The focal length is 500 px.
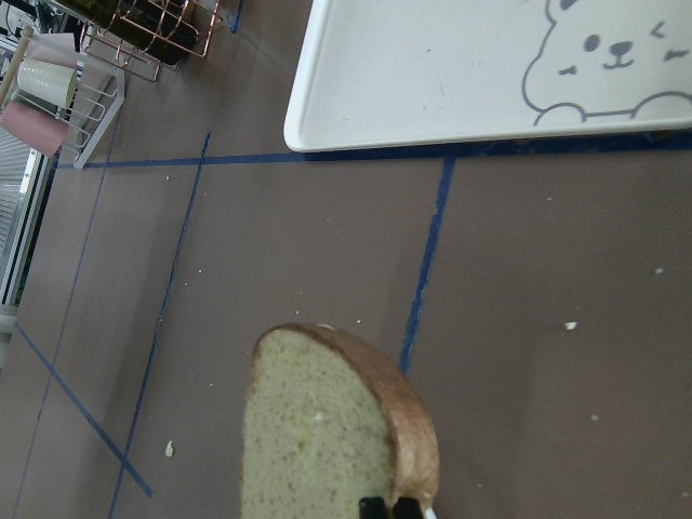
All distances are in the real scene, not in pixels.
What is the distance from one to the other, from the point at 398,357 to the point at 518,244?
0.12 metres

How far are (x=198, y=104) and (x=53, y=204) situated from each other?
0.70m

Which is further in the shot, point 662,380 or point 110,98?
point 110,98

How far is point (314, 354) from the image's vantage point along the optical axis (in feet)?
0.59

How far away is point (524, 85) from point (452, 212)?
93 millimetres

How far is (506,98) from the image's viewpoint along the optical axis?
0.33 m

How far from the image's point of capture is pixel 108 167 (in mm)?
944

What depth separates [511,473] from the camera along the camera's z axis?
281 mm

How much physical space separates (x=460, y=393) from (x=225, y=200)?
1.242 ft

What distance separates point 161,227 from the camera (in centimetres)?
70.4

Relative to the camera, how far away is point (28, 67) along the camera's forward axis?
0.91m

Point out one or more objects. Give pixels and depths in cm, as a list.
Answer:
- slice (325,434): 17.6 cm

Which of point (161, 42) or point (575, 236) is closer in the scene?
point (575, 236)

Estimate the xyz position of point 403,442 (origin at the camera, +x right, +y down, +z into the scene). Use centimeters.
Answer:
(1.7, 5.6, 15.2)

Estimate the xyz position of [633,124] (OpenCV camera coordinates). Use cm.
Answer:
(14.9, -6.9, 26.0)

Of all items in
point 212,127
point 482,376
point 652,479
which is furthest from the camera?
point 212,127

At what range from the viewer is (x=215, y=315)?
1.794 ft

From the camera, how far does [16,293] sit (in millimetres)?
1385
